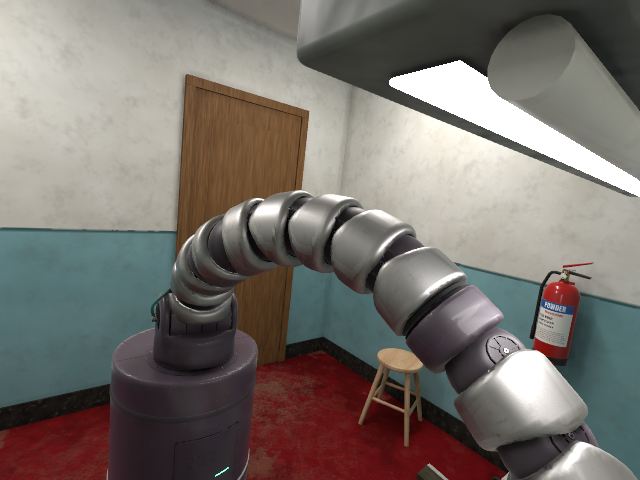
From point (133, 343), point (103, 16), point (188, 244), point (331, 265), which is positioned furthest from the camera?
point (103, 16)

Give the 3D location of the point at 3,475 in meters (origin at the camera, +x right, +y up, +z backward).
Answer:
(-1.458, -1.085, -1.570)

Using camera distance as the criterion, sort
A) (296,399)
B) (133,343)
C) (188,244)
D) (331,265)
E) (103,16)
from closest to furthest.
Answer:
(331,265), (188,244), (133,343), (103,16), (296,399)

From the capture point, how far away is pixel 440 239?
2267mm

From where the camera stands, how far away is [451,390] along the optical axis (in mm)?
2199

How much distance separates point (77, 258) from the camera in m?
1.922

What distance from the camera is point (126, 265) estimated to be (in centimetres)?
208.2

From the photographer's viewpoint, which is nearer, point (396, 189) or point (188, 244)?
point (188, 244)

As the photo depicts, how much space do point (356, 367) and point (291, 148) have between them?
6.124 feet

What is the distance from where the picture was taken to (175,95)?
209.5 cm

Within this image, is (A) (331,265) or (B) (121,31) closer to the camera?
(A) (331,265)

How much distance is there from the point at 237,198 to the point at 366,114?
1.272 metres

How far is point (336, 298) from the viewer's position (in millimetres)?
3075

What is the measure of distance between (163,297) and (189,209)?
171.9cm

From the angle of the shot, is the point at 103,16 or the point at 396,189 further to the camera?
the point at 396,189

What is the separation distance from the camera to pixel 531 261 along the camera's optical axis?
1.841 metres

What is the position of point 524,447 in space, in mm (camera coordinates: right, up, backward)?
(154, -156, -257)

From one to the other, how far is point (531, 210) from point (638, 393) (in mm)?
940

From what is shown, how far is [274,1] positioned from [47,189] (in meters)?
1.663

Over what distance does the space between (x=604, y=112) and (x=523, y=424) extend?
239mm

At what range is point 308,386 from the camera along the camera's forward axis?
2.577m

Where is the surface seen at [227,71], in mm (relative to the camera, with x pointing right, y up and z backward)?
(-614, 1119, -2264)

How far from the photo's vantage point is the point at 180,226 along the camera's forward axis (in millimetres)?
2212
